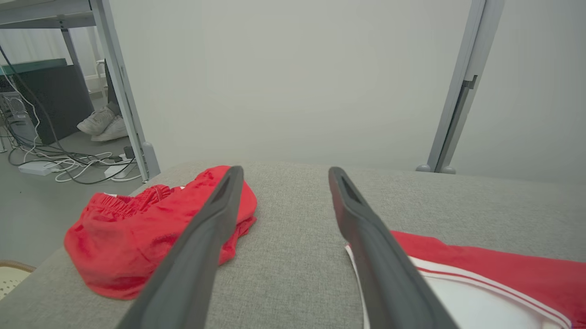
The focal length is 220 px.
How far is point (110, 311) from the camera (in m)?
0.186
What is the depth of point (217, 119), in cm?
73.9
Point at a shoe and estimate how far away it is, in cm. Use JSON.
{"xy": [92, 126], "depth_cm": 135.6}
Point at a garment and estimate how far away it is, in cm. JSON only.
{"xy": [121, 238], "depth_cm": 18.2}
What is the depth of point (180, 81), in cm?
70.3
